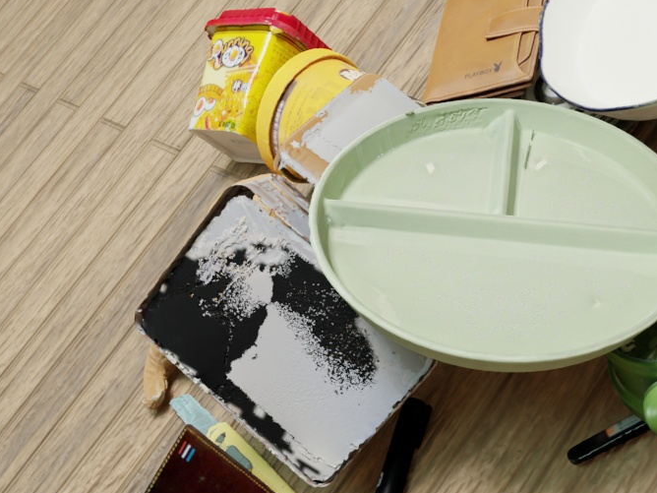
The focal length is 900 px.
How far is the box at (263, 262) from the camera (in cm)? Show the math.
Opposite edges: (417, 103), (180, 372)
Real span ≈ 24.6 cm
Span in pixels = sqrt((417 - 180)^2 + (372 - 103)^2) = 359 px
Depth = focal length * real span / span in pixels = 900 * 24.6 / 359 = 61.7 cm
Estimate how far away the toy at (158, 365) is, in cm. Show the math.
Opposite edges: (310, 184), (143, 386)
Real span ≈ 22.1 cm
Span in pixels = sqrt((310 - 143)^2 + (386 - 184)^2) = 262 px
Depth = focal length * real span / span in pixels = 900 * 22.1 / 262 = 75.9 cm
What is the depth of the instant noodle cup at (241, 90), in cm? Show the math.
Opposite edges: (280, 11), (206, 142)
Real span ≈ 14.6 cm
Span in pixels = sqrt((280 - 206)^2 + (142 - 11)^2) = 150 px
Depth = focal length * real span / span in pixels = 900 * 14.6 / 150 = 87.6 cm
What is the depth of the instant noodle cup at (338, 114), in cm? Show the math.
Opposite edges: (267, 167), (388, 80)
Real span ≈ 12.6 cm
Span in pixels = sqrt((388 - 267)^2 + (167 - 80)^2) = 149 px
Depth = focal length * real span / span in pixels = 900 * 12.6 / 149 = 76.1 cm
